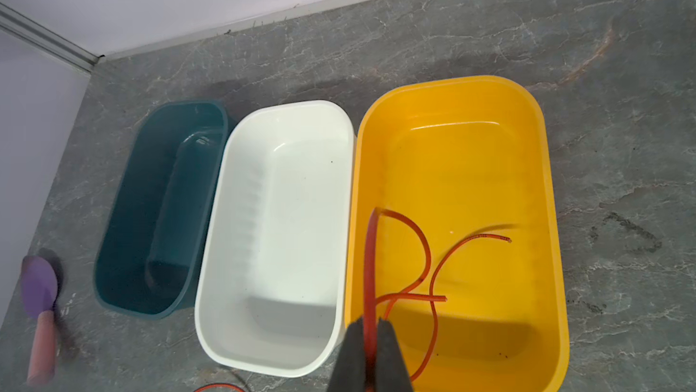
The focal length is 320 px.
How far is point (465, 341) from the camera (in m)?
0.286
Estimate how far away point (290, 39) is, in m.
0.485
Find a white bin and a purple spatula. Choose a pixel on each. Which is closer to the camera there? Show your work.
White bin: pixel (268, 314), depth ≈ 36.0 cm
Purple spatula: pixel (38, 278), depth ≈ 51.7 cm
Depths: 36.0 < 51.7
Closer: white bin
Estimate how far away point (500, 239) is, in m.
0.301
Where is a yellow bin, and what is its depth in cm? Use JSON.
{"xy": [453, 157], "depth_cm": 33.9}
